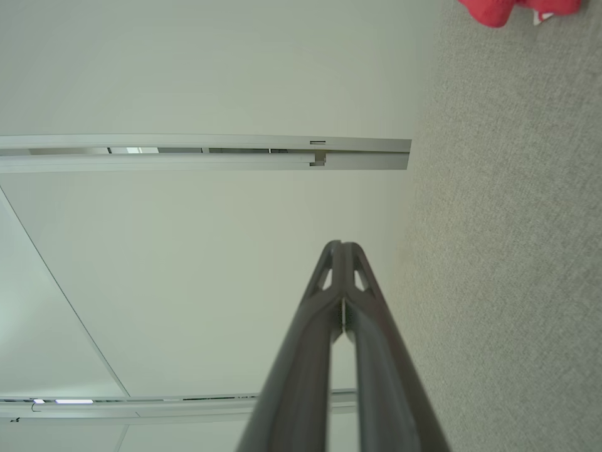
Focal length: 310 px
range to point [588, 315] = 12.6 cm
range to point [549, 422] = 15.0 cm
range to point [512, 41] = 17.4 cm
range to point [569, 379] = 13.7 cm
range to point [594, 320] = 12.3 cm
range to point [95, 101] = 61.2 cm
